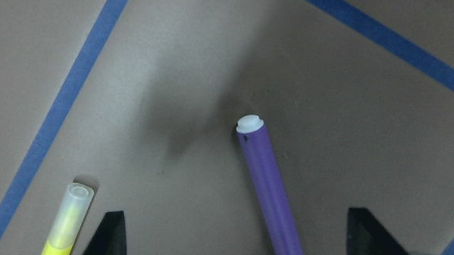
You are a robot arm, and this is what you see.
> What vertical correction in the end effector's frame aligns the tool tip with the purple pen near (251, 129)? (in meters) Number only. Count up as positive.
0.032
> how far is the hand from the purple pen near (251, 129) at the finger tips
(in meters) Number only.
0.049
